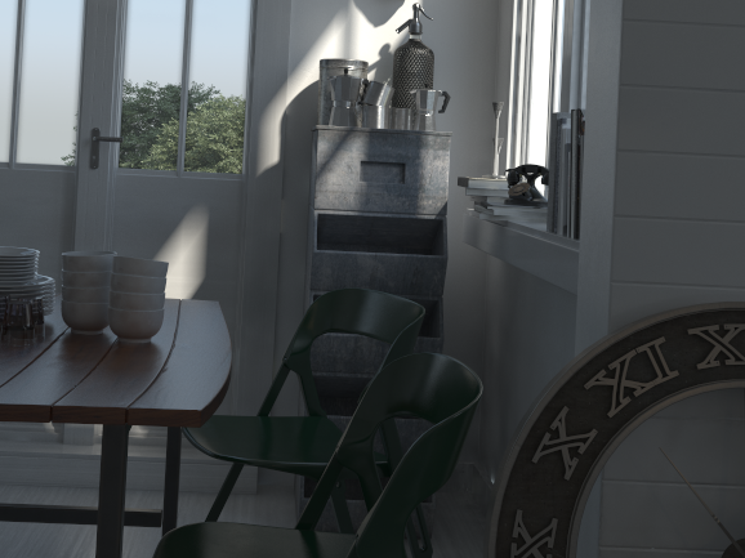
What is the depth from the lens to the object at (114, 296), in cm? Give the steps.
Edge pixels: (61, 296), (164, 296)
Real size parallel to the image plane ≈ 26.5 cm
Apparent size = 164 − 61 = 103 px
Focal length ≈ 1140 px
Depth = focal length × real size ÷ apparent size = 1140 × 26.5 ÷ 103 = 293.3 cm
